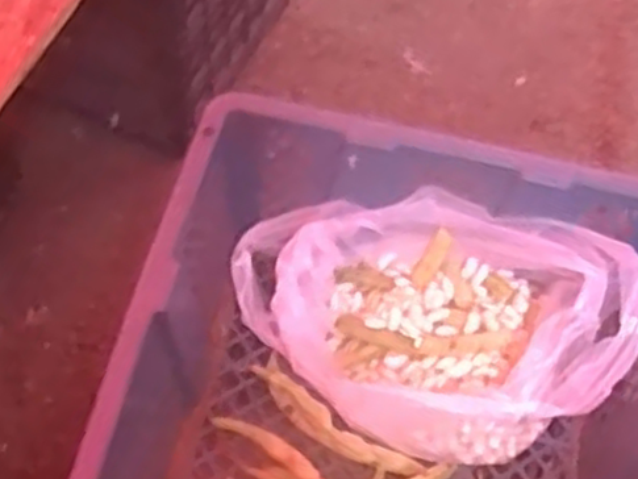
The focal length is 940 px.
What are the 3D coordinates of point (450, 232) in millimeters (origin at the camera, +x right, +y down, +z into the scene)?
(96, -5, 693)

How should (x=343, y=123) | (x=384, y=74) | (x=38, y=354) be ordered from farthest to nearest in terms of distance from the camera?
1. (x=384, y=74)
2. (x=38, y=354)
3. (x=343, y=123)

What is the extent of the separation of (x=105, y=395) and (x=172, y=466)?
14.5 centimetres

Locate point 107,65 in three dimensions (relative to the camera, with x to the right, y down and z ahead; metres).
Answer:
(-0.258, -0.212, 1.133)

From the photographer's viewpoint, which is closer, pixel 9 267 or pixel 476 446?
pixel 476 446

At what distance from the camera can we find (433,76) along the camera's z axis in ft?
4.08

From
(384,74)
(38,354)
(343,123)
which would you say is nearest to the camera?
(343,123)

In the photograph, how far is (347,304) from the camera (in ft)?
2.35

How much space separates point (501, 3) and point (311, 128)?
2.484 ft

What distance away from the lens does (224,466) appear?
664mm

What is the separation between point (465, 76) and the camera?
124.2cm

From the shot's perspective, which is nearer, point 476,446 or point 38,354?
point 476,446

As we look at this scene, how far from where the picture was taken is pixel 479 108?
121.6 cm

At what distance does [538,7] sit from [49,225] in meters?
0.72

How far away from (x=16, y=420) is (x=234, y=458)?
402mm

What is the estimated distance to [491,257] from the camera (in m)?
0.69

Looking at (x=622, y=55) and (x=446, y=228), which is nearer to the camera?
(x=446, y=228)

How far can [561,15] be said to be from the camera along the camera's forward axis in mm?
1305

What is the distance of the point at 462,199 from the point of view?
2.218 feet

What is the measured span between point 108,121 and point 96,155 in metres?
0.04

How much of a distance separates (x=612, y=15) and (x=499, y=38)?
16.5 cm

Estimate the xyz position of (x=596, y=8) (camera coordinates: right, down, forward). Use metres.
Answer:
(0.378, -0.315, 1.317)

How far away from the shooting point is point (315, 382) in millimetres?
642
